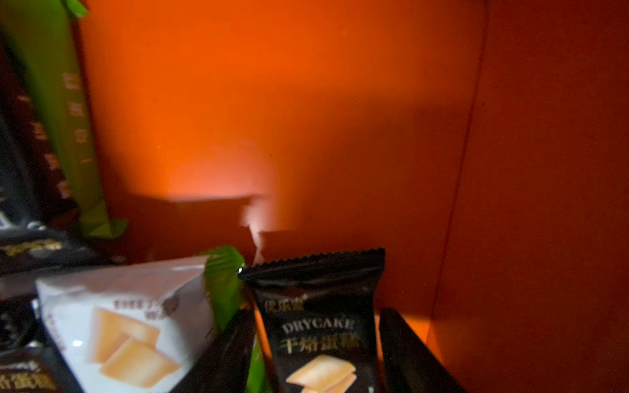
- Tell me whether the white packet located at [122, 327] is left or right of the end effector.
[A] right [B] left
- B
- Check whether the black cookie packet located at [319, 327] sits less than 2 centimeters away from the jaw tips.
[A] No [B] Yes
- B
